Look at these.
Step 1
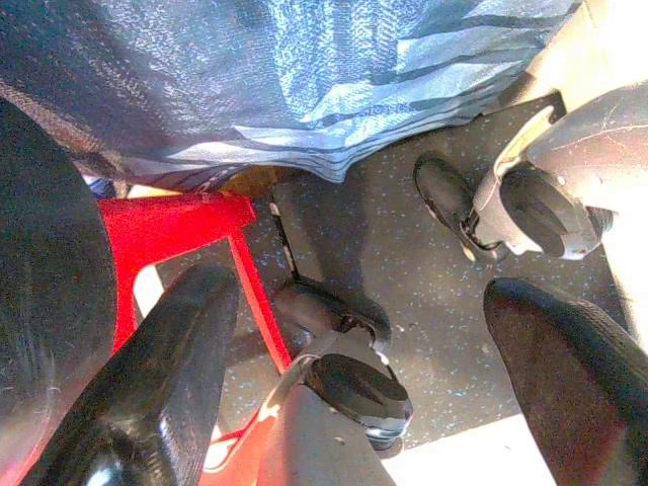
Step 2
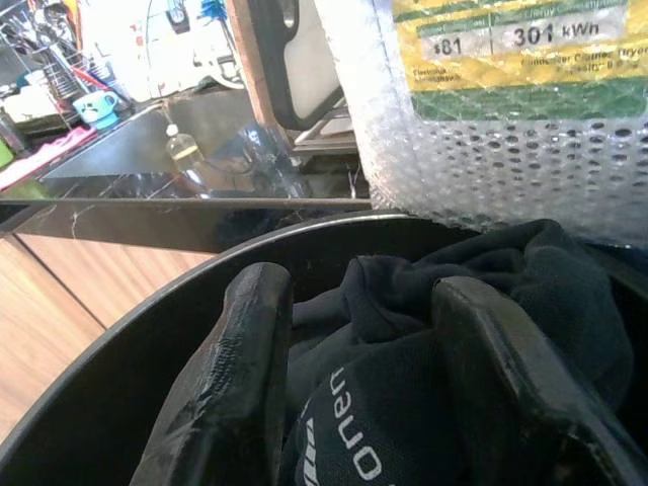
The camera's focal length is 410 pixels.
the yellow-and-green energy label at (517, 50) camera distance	14.4 cm
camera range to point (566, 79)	14.3 cm
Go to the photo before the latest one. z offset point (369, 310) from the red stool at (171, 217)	29.7 cm
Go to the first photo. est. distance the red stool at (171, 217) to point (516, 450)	66.5 cm
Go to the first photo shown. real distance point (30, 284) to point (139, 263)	14.9 cm
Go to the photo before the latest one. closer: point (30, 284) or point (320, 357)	Point (30, 284)
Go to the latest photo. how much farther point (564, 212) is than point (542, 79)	3.7 cm
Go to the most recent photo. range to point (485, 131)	17.5 cm
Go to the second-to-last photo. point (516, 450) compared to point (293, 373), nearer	Point (293, 373)
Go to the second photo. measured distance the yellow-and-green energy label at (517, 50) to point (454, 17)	2.5 cm
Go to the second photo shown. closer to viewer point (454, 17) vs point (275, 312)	Point (275, 312)
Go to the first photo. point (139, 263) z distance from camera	31.4 cm
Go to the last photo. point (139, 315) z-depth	22.9 cm
